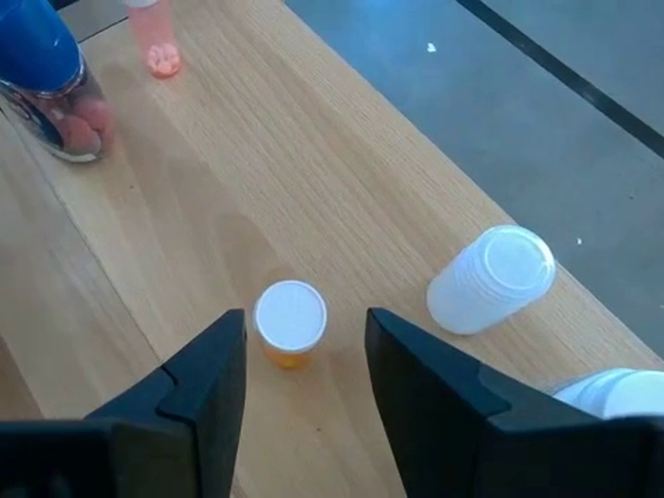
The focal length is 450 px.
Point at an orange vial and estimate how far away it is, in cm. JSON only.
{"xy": [291, 324], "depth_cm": 16.3}
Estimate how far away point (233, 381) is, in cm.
8.4
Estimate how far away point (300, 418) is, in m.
0.209
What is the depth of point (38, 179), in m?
0.427
